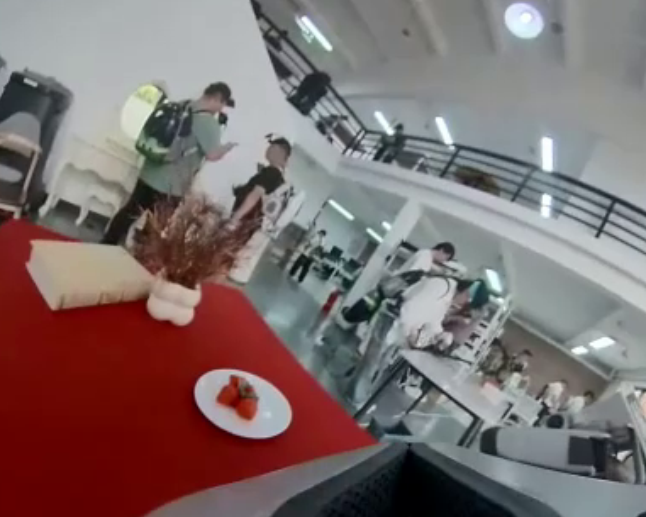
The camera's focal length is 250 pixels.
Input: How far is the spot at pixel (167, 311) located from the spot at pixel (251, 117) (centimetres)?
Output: 321.2 cm.
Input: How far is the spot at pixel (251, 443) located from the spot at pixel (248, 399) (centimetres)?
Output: 6.3 cm.
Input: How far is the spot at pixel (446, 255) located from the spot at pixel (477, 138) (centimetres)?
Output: 287.1 cm.
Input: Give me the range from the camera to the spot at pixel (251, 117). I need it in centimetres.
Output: 309.6 cm.
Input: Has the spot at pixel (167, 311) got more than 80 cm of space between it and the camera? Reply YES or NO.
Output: NO.
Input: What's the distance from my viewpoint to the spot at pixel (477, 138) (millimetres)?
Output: 4092 mm.
